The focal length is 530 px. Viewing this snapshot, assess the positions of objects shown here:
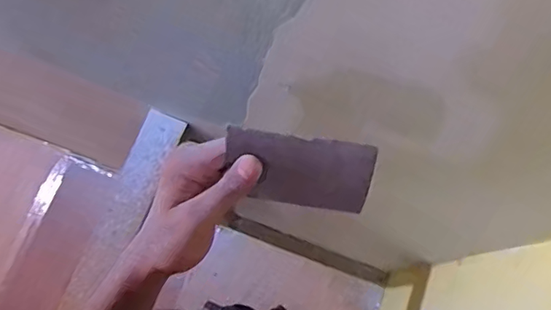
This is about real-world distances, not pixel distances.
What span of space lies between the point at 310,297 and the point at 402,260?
1.052 feet

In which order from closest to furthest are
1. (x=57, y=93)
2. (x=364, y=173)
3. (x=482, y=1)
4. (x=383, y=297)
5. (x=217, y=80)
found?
(x=482, y=1)
(x=364, y=173)
(x=217, y=80)
(x=57, y=93)
(x=383, y=297)

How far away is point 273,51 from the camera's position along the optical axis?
478 mm

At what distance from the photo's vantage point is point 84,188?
1864 mm

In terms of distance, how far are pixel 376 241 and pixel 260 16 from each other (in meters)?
1.352

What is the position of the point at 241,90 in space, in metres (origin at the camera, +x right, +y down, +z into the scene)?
(-0.038, -0.072, 0.592)

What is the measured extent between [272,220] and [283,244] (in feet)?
0.296

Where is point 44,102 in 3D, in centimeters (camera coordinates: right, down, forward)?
(-61.3, -13.8, 142.7)

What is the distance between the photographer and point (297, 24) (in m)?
0.406

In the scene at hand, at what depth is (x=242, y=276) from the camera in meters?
1.718

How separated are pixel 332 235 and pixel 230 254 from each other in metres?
0.339

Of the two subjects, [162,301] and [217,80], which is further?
[162,301]

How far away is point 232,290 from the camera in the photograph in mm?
1715

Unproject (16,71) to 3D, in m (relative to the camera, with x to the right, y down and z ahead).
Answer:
(-0.621, -0.200, 1.290)

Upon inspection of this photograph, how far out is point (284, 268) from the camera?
172.5 centimetres

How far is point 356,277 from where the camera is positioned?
5.506 feet

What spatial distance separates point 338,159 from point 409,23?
100 mm

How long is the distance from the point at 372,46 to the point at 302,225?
1371 millimetres

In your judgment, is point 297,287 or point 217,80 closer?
point 217,80

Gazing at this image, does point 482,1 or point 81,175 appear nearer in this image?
point 482,1

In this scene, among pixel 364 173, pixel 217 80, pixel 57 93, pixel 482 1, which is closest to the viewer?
pixel 482 1

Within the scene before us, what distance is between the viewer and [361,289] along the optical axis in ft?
5.465

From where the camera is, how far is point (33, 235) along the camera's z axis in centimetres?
184.4
